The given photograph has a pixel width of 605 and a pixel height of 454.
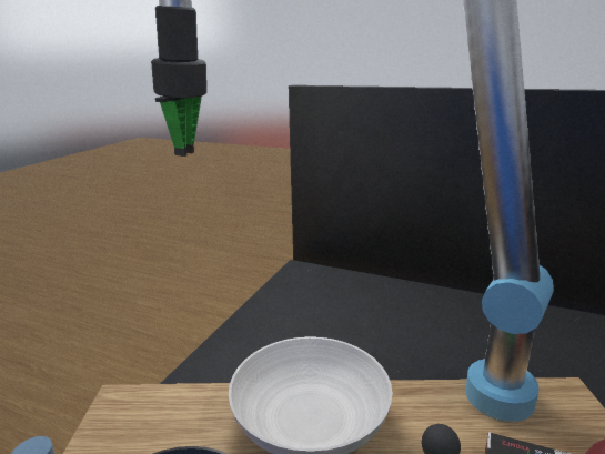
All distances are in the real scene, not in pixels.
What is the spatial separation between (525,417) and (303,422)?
0.847ft

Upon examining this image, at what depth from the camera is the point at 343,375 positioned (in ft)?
1.929

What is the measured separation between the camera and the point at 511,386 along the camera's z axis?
532mm

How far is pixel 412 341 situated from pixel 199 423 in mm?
327

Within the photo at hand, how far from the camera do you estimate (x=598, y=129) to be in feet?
2.261

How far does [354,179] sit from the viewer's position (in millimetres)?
875

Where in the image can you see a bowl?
[310, 397]

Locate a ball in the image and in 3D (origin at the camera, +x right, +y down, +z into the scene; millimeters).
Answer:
(441, 444), at (141, 222, 464)

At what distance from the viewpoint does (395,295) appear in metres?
0.808

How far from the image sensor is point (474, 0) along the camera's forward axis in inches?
16.90

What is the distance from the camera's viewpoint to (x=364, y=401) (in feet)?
1.803

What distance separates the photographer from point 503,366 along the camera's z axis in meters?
0.526

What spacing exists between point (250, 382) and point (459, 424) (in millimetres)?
252

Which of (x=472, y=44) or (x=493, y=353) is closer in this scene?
(x=472, y=44)

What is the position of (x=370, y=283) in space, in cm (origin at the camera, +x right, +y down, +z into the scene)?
(12.6, 10.6, 85.1)

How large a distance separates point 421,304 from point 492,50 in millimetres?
457

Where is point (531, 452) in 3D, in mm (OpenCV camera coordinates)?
(232, 229, 463)
